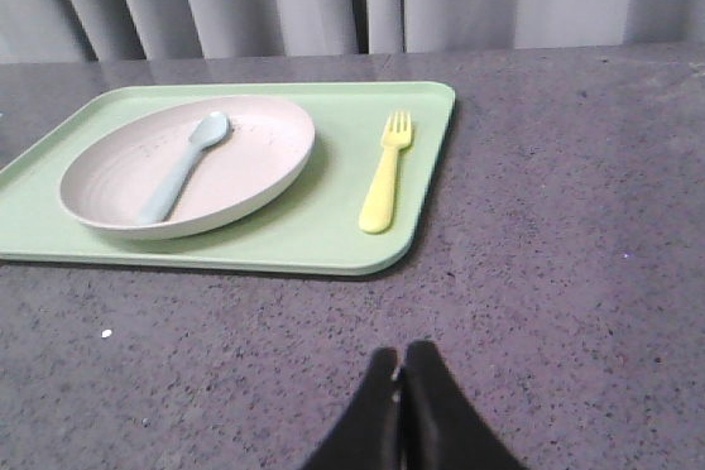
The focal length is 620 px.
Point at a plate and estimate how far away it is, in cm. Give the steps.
Location: (105, 186)
Edges: (61, 200), (313, 137)
Size in pixels = sqrt((313 - 61)^2 + (200 - 137)^2) = 260 px
Real size ≈ 18.9 cm
Depth = focal length * real size / size in pixels = 620 * 18.9 / 260 = 45.1 cm
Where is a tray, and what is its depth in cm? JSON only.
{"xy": [307, 233], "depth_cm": 43.2}
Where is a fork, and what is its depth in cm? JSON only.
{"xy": [397, 135], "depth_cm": 52.0}
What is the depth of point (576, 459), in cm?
27.8
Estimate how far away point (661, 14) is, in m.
0.628
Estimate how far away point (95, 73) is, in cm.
72.6
